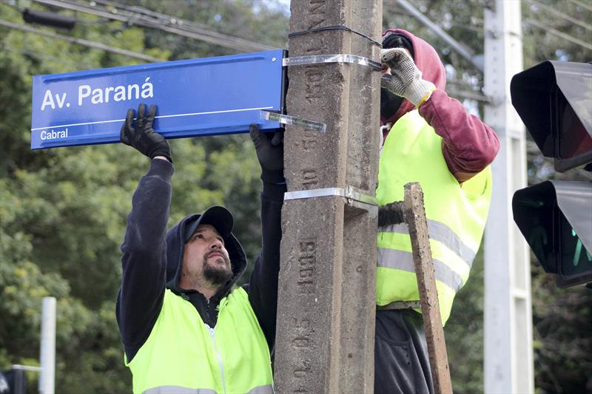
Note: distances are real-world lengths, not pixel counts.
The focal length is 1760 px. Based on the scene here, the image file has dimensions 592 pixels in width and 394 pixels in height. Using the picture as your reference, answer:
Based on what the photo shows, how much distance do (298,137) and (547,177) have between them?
2539 centimetres

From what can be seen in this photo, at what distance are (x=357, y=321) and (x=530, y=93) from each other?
4.81 feet

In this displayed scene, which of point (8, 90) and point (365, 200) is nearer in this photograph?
point (365, 200)

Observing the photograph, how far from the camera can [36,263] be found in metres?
22.8

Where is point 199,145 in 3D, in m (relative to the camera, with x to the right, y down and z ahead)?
(-1.39, -0.73, 25.32)

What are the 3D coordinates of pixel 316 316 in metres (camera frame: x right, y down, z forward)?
(0.07, 0.38, 5.65)

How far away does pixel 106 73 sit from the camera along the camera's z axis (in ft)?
22.5

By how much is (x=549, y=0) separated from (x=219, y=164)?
9.08 metres

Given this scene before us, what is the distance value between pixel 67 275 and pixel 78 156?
7.21 feet

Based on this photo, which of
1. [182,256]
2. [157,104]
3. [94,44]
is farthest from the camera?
[94,44]

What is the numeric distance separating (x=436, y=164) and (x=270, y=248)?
41.0 inches

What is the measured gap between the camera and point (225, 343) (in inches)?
292

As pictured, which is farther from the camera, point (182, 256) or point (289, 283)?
point (182, 256)

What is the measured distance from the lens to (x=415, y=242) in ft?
19.1

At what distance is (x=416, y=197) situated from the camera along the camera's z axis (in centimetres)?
583

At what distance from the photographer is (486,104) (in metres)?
17.6

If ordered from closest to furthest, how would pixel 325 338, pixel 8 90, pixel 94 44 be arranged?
pixel 325 338
pixel 94 44
pixel 8 90

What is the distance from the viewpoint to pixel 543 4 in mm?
31122

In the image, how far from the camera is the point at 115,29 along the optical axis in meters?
23.1

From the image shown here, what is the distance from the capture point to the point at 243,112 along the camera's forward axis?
20.6ft

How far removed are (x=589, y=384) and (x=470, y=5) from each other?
7837mm

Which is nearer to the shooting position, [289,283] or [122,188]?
[289,283]

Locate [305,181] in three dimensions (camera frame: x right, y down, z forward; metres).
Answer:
(0.03, -0.05, 5.88)
